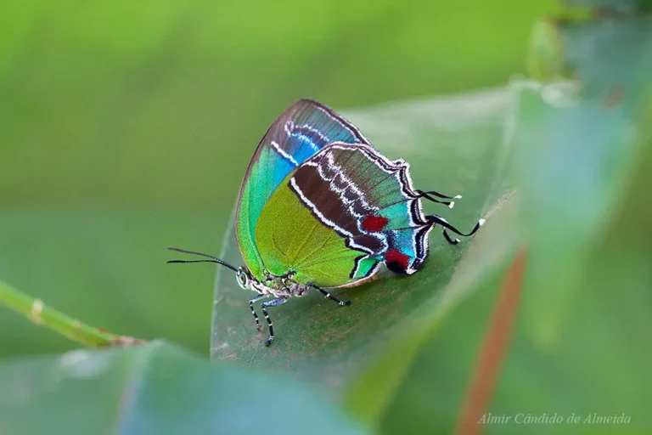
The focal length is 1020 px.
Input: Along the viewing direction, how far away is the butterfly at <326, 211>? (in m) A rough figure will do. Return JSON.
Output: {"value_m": 0.10}
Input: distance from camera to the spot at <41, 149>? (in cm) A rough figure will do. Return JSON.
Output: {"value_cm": 14}
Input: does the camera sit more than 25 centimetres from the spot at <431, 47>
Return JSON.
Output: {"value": false}
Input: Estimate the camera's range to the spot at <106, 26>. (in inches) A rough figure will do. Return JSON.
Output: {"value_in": 5}
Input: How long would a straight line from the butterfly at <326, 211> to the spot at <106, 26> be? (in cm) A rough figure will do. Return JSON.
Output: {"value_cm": 5}
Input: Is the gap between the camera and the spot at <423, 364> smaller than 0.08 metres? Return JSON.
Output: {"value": false}
